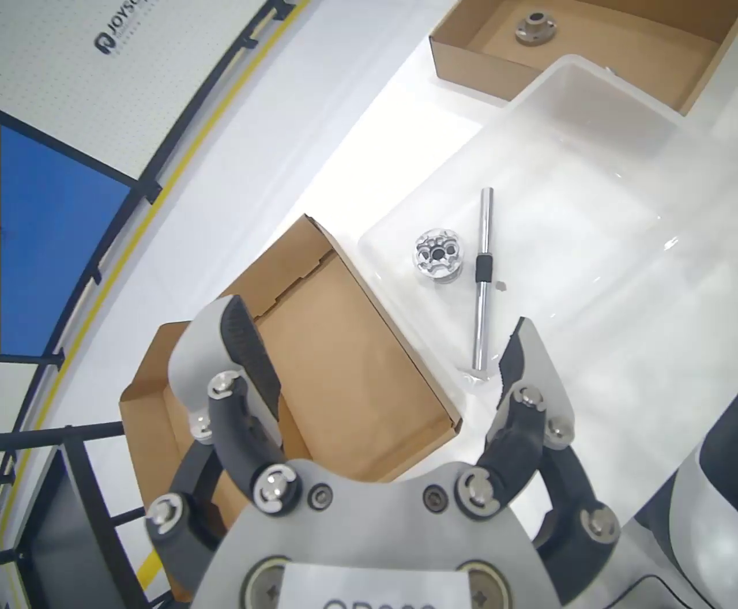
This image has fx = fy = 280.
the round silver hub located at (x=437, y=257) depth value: 11.8 inches.
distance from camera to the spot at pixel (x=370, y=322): 14.7 inches.
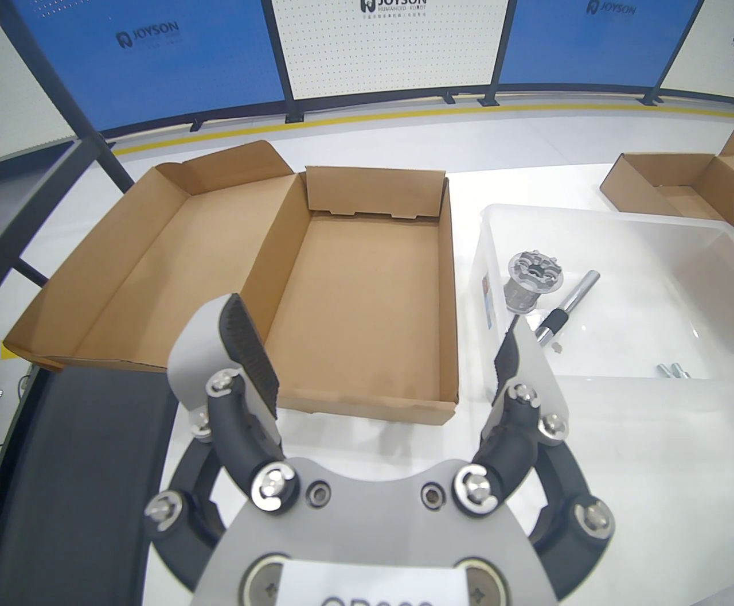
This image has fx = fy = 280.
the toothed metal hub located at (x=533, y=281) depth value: 11.5 inches.
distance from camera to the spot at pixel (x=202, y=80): 54.8 inches.
